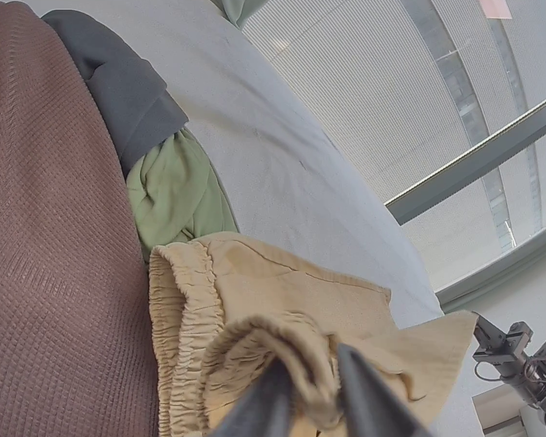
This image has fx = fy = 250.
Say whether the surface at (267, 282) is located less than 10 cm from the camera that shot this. no
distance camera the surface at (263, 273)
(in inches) That's 8.6 in.
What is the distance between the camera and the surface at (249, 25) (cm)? Looks like 92.7 cm.
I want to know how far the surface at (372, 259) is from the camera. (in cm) I'd estimate 55.7 cm.
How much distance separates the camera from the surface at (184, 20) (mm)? Looks like 418 mm.
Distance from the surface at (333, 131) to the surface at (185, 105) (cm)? I get 107.8 cm.
